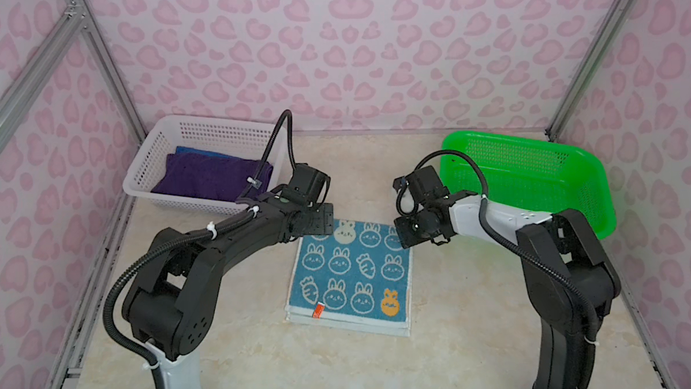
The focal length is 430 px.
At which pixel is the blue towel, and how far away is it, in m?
(179, 149), 1.168 m
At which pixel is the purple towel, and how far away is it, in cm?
(187, 175), 108.4 cm
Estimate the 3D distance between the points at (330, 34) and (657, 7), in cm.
68.9
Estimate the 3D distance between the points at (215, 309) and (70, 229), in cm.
59.7
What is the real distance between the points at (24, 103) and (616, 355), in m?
1.204
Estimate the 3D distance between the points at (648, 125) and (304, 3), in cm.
79.3
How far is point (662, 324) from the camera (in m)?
0.888
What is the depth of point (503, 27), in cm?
102.3
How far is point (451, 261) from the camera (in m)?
0.978
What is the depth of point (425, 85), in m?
1.150
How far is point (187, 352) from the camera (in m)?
0.511
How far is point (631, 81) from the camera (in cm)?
97.1
